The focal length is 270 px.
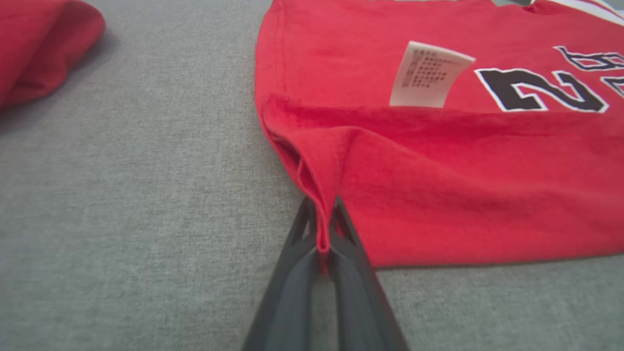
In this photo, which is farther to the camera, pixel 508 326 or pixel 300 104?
pixel 300 104

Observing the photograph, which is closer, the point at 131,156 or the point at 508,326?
the point at 508,326

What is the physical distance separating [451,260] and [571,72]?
0.577 feet

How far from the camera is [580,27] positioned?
0.21m

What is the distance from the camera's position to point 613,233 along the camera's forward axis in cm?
10.4

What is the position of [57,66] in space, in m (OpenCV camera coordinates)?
(-0.150, -0.065, 0.163)

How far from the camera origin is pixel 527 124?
13.4cm

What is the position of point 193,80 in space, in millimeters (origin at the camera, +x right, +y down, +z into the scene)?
(-71, -57, 169)

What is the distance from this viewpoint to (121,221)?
116mm

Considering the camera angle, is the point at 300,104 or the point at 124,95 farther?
the point at 124,95

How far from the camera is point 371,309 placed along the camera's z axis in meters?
0.06

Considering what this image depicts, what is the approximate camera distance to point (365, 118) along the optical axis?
5.15 inches

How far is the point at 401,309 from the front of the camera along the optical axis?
98 millimetres

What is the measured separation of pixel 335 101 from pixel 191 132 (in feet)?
0.25

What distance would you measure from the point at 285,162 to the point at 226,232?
3.7cm

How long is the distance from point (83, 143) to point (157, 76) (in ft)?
0.20

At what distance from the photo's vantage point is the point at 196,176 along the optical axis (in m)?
0.13

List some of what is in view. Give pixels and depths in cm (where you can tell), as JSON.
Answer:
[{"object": "red cloth", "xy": [328, 192], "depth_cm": 9.8}, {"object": "white care label", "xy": [428, 74]}]
